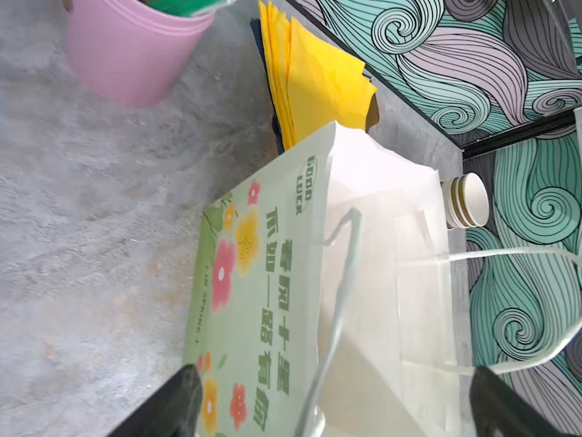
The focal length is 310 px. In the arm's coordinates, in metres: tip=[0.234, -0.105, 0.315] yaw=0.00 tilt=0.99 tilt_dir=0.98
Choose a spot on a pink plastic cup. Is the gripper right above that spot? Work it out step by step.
Pink plastic cup: at (131, 45)
Spot straight below the gripper: (139, 329)
Gap right in the image ≈ -0.061 m
Gap up in the image ≈ 0.221 m
Image right, in the arm's axes = (cos(yaw), sin(yaw)) = (cos(0.00), sin(0.00)) = (1.000, 0.000)
Image up, in the arm's axes = (-sin(yaw), cos(yaw)) = (0.000, 1.000)
Move = gap right × image right + gap up × image up = -0.061 × (1.000, 0.000) + 0.221 × (0.000, 1.000) = (-0.061, 0.221) m
New position = tip + move = (0.234, -0.105) + (-0.061, 0.221) = (0.173, 0.116) m
Distance to move = √((-0.061)² + 0.221²) = 0.229 m
Lined up (within 0.02 m)? 0.229 ≥ 0.02, so no
